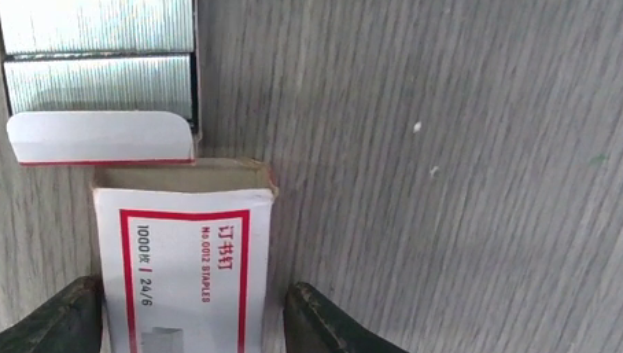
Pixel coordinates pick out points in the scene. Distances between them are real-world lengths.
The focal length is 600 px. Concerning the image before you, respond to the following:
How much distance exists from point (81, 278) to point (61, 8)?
0.202 ft

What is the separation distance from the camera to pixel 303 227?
0.467 ft

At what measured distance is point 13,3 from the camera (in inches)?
3.85

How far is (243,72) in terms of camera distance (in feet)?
0.408

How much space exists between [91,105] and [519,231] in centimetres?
10.4

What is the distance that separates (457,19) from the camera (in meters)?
0.128

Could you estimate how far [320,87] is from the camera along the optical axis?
12.9 cm

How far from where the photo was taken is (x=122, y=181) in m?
0.113

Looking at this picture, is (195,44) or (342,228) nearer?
(195,44)

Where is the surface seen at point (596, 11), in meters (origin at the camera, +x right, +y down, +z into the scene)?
(0.055, -0.032, 0.132)

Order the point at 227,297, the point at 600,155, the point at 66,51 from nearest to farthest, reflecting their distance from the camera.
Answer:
the point at 66,51 → the point at 227,297 → the point at 600,155

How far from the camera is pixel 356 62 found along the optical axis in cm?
12.8

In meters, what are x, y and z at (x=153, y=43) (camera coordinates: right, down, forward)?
(-0.029, -0.024, 0.105)

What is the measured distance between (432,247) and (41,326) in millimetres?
93

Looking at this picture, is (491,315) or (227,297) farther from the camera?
(491,315)

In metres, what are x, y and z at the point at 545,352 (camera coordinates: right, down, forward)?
(0.062, 0.048, 0.170)

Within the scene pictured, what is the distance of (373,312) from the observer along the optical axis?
15.6cm

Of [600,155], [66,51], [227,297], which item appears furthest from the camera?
[600,155]

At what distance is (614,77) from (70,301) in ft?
0.401

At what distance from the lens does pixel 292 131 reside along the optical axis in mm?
132

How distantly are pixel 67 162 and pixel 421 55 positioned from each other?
2.95 inches

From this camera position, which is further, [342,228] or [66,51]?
[342,228]

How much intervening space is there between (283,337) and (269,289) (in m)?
0.016
